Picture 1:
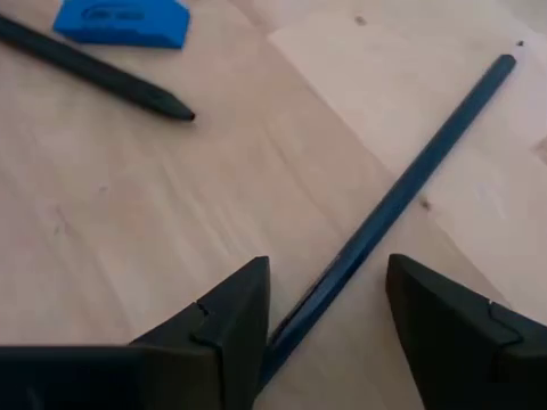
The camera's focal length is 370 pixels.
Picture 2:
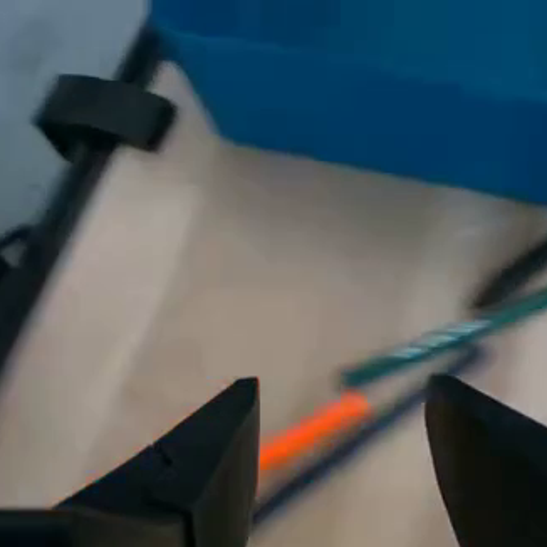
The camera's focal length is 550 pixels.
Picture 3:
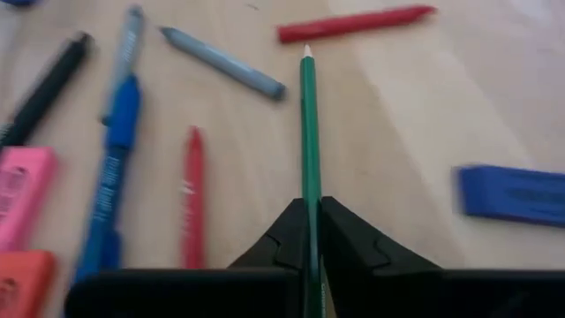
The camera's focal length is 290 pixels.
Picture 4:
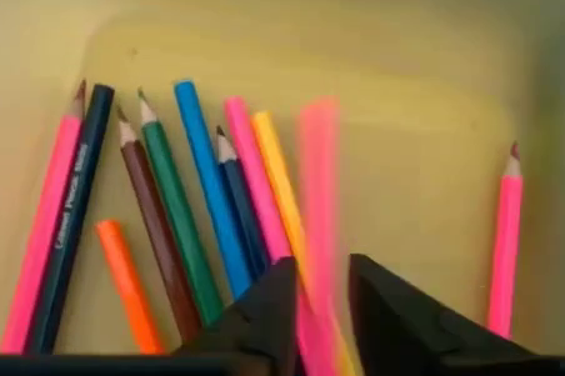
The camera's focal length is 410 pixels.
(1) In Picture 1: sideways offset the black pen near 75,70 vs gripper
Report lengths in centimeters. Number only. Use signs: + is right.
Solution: -8.8
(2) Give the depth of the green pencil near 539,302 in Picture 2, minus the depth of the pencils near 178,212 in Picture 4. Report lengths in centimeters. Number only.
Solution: 7.3
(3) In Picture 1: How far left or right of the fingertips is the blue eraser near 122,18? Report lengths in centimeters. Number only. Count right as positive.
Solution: -7.4
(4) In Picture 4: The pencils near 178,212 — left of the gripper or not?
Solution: Yes
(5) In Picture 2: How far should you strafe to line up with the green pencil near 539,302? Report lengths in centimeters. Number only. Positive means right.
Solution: 8.5
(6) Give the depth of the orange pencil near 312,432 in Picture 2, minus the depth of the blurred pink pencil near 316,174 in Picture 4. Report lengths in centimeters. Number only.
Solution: 5.1
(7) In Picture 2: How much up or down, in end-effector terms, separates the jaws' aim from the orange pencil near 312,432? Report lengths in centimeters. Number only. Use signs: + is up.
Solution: -5.6
